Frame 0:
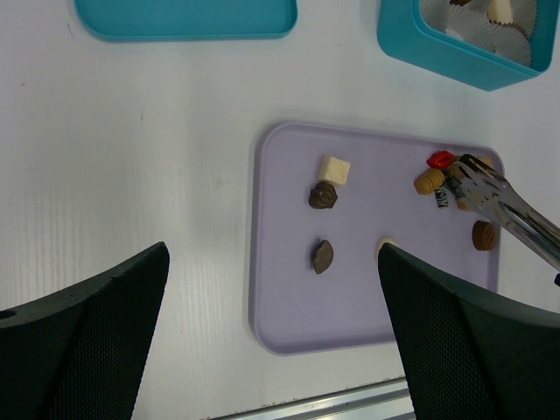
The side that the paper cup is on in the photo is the right.
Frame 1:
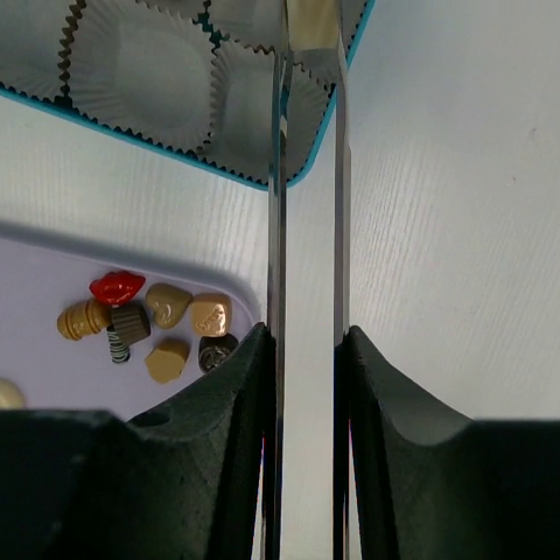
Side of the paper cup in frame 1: left.
